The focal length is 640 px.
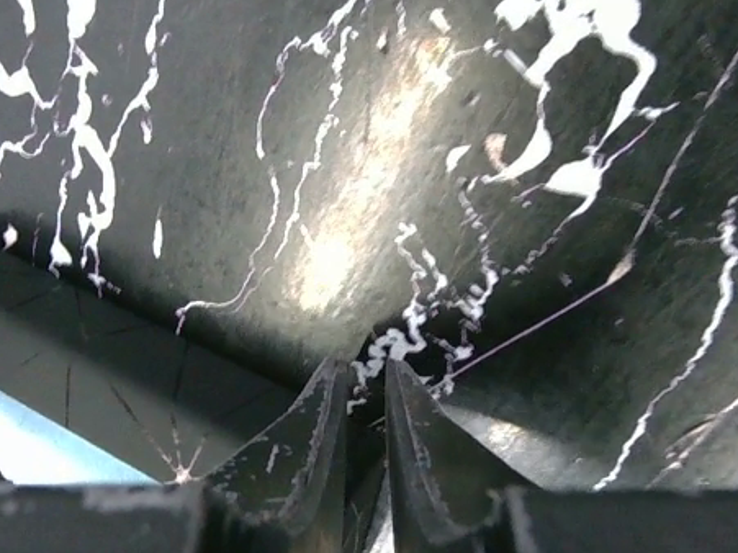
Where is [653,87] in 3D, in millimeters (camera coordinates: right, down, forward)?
(50, -33, 112)

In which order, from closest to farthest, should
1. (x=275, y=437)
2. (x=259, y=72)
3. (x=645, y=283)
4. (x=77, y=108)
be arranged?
(x=275, y=437)
(x=645, y=283)
(x=259, y=72)
(x=77, y=108)

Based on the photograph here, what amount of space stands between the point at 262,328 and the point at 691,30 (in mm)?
116

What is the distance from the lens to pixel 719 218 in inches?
4.50

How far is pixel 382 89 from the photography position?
0.133 m

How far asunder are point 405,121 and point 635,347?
0.216 ft

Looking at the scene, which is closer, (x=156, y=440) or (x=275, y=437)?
(x=275, y=437)

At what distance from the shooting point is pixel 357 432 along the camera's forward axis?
0.524 ft

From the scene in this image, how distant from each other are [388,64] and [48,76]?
0.099 metres

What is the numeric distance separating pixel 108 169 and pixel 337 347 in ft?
0.258

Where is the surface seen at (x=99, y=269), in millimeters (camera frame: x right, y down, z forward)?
(-78, -2, 185)

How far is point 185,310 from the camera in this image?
176 millimetres

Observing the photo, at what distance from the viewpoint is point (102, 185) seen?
17.5 centimetres

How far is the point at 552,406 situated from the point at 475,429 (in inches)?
2.14

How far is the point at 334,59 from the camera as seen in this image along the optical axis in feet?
0.444

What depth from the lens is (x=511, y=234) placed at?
13.1 centimetres

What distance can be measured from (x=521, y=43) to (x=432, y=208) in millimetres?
37

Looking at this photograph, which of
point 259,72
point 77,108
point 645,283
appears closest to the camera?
point 645,283

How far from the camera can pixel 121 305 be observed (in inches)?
7.32

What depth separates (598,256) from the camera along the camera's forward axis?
0.126m

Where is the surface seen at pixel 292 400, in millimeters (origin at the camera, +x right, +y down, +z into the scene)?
(-13, 20, 106)

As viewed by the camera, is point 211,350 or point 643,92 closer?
point 643,92

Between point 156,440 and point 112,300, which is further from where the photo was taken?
point 112,300
